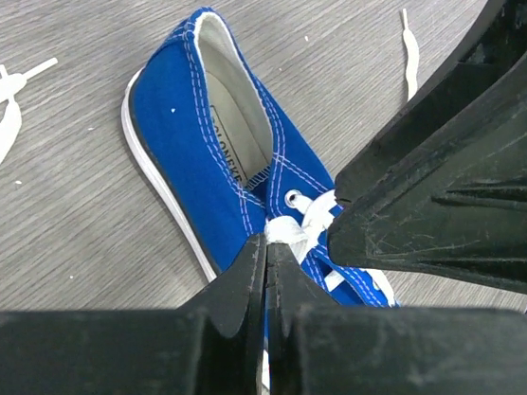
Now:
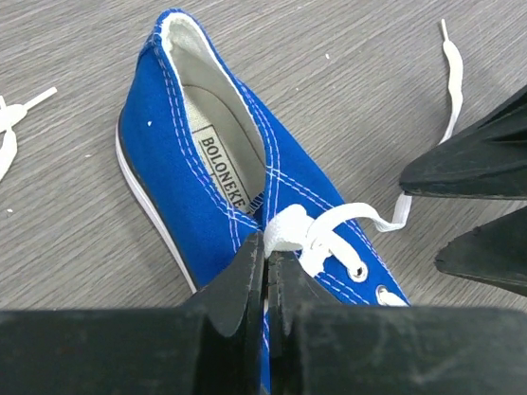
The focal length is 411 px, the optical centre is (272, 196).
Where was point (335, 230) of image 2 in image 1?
[330, 211]
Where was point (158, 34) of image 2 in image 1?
[192, 32]
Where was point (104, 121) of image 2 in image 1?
[104, 94]
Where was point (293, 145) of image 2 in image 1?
[295, 134]
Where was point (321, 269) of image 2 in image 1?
[316, 243]
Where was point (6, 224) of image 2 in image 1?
[16, 196]
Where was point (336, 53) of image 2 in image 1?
[313, 36]
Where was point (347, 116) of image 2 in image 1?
[322, 97]
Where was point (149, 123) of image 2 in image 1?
[172, 110]
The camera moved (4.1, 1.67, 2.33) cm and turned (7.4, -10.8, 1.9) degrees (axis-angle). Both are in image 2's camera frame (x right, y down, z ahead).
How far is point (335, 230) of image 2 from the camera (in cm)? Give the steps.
Match in image 1: (330, 211)
Lens distortion: small
With the camera's turn undone = (330, 211) rotated by (-7.4, 10.8, -1.9) degrees = (415, 263)
Parallax in x = 415 - 335 = 80 px
Pixels from centre = 415 - 272 = 143 px
Depth = (focal length × move right - pixels from centre × move ahead) / parallax = (411 × 4.1 - 143 × 2.33) / 80 = (1685.1 - 333.19) / 80 = 1351.91 / 80 = 16.9 cm
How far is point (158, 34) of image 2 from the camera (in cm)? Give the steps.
Match in image 1: (192, 32)
Lens distortion: small
With the camera's turn undone = (192, 32) rotated by (-7.4, 10.8, -1.9) degrees = (268, 95)
Parallax in x = 268 - 158 = 110 px
Pixels from centre = 268 - 272 = -4 px
Depth = (focal length × move right - pixels from centre × move ahead) / parallax = (411 × 4.1 - (-4) × 2.33) / 110 = (1685.1 - (-9.32)) / 110 = 1694.42 / 110 = 15.4 cm
